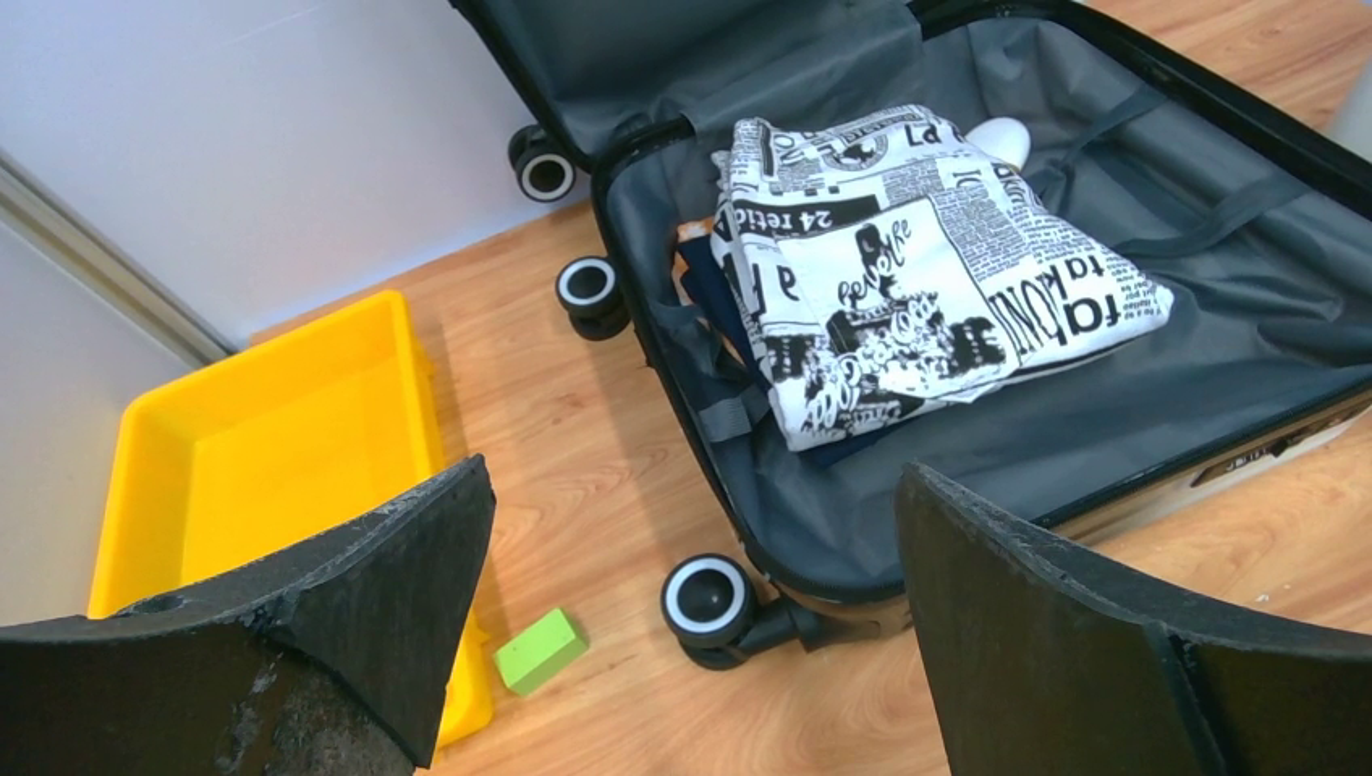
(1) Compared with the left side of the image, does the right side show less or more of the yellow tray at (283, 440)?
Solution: Less
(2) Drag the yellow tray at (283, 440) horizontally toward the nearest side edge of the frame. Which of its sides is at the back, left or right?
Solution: Right
